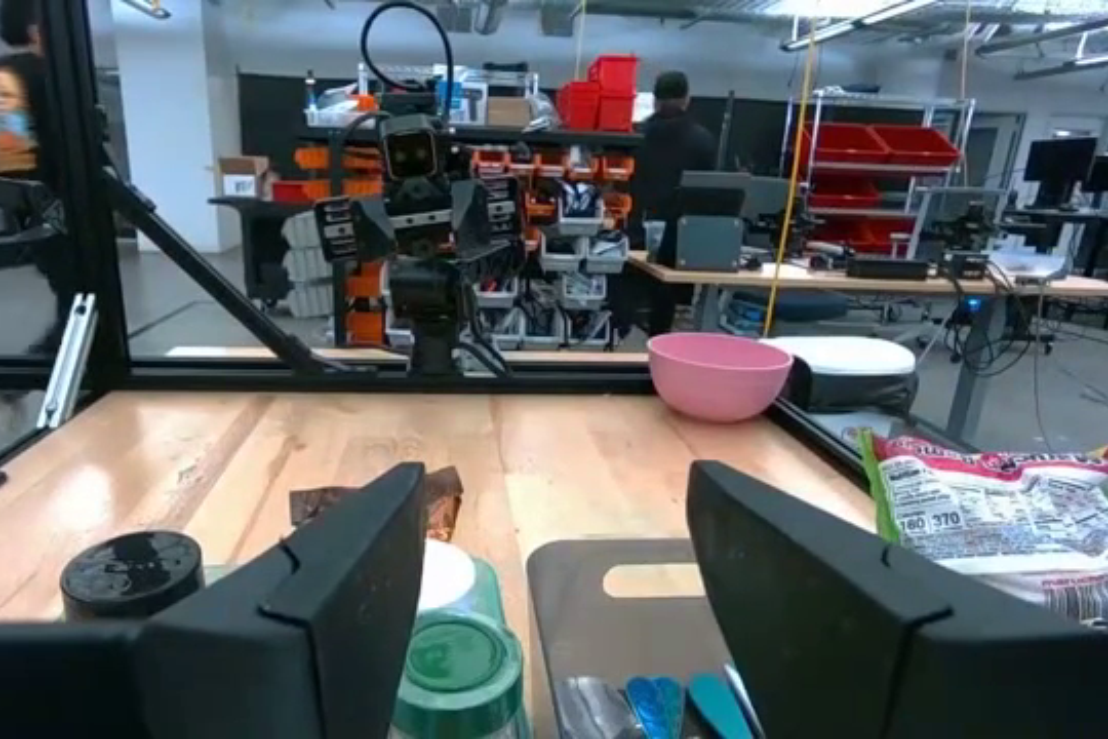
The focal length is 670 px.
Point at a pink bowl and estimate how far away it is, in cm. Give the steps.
Pixel: (719, 370)
Endpoints: (650, 372), (783, 384)
Size in the image = √((783 − 650)² + (384 − 372)²) = 134 px
Actual size ≈ 13.2 cm
Distance = focal length × actual size / size in the image = 670 × 13.2 / 134 = 66.0 cm
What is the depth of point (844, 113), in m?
5.043
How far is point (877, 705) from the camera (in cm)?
6.2
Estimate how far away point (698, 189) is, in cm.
224.3
